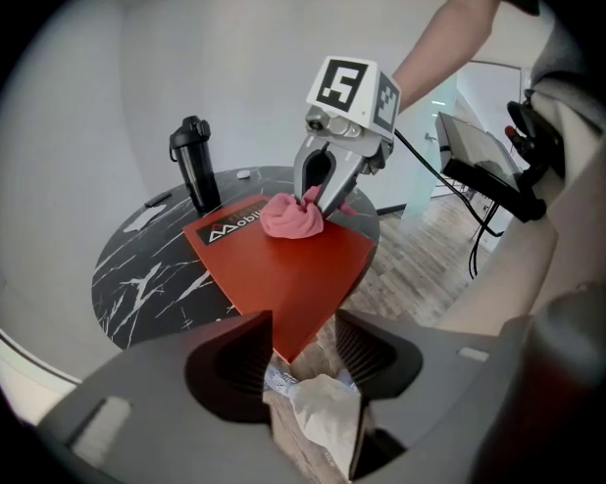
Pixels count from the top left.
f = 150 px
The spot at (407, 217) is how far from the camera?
63.1 inches

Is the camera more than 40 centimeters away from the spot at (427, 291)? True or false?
true

